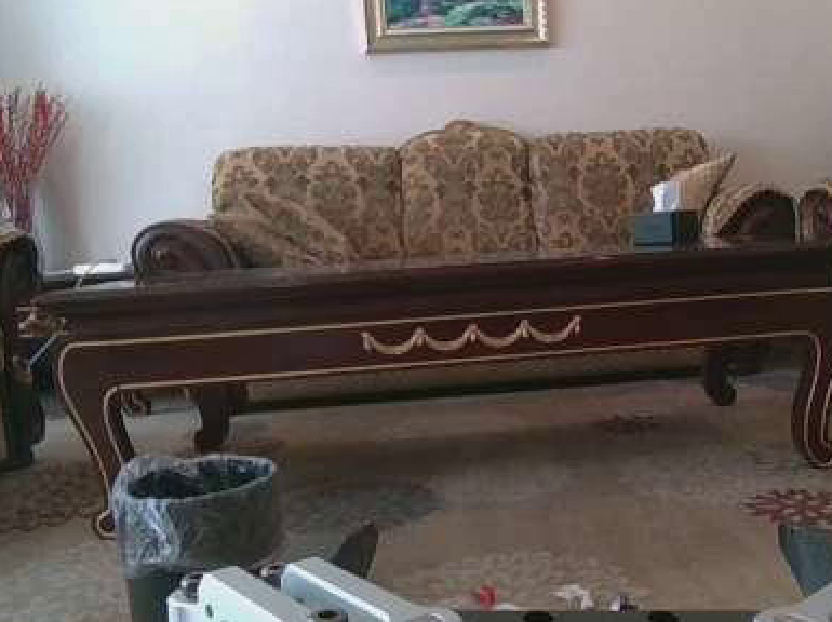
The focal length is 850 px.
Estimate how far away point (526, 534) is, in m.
1.60
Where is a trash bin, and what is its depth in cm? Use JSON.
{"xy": [191, 515], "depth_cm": 107.3}
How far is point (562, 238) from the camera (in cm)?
332.9
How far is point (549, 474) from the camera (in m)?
1.97
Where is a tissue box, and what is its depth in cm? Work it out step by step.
Position in the image: (662, 227)
Edge pixels: (632, 227), (699, 227)
Apparent size = 699 − 632 = 67 px
Real size ≈ 16.6 cm
Depth = focal length × real size ÷ apparent size = 850 × 16.6 ÷ 67 = 210.6 cm
